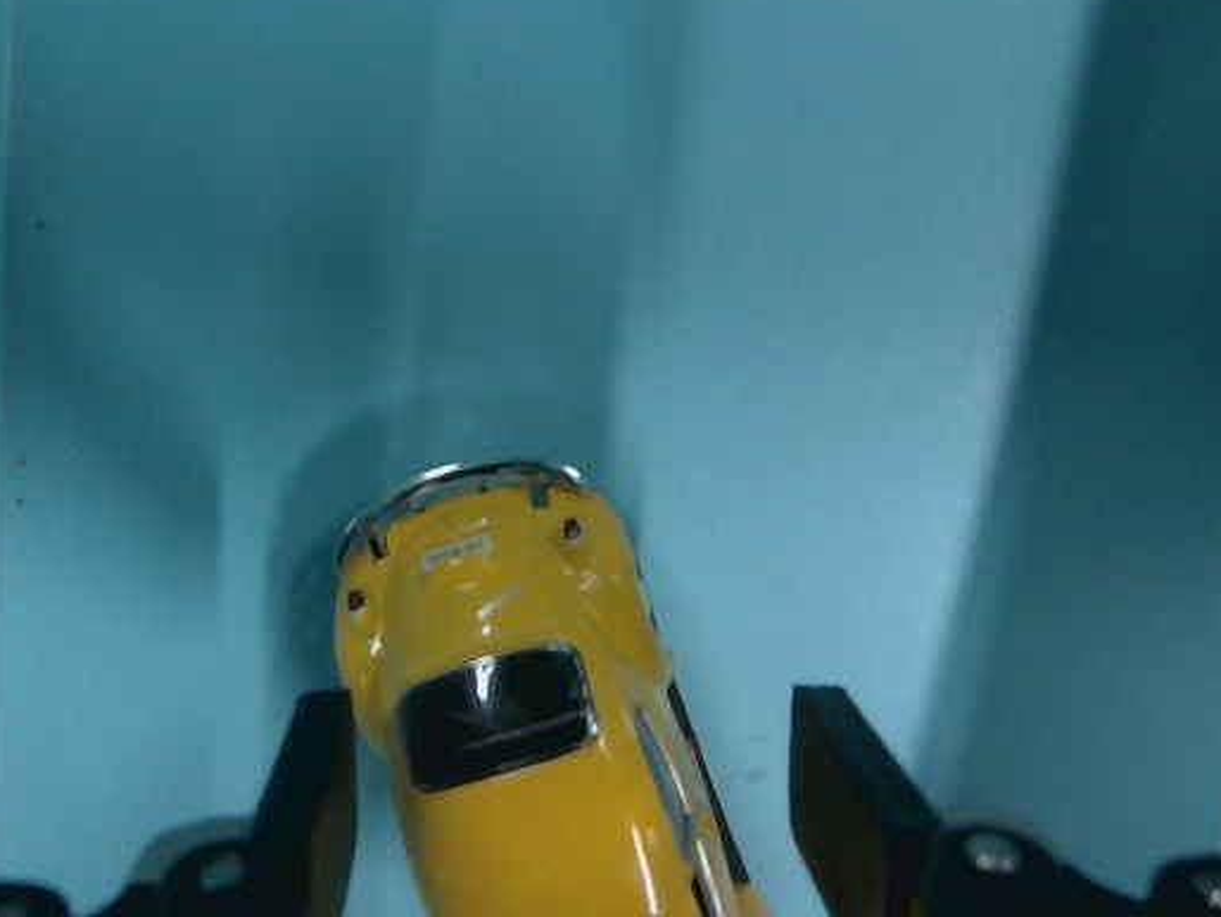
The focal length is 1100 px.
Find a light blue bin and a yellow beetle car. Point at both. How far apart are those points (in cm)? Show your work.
Light blue bin: at (226, 155), depth ≈ 16.9 cm
Yellow beetle car: at (507, 668), depth ≈ 15.2 cm
Offset across the image ≈ 8.6 cm
Depth offset = 16.9 − 15.2 = 1.7 cm
Distance = √(offset across the image² + depth offset²) = √(8.6² + 1.7²) = 8.8 cm
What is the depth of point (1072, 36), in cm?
16.2
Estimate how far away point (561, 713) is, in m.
0.15
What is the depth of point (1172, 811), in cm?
19.1
